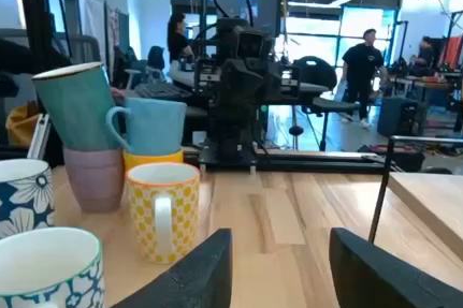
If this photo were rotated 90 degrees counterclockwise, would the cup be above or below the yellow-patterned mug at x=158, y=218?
below

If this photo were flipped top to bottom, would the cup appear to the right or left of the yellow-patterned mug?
left

